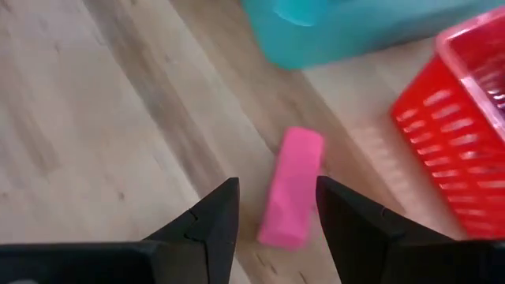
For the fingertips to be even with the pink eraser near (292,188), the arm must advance 1 cm.
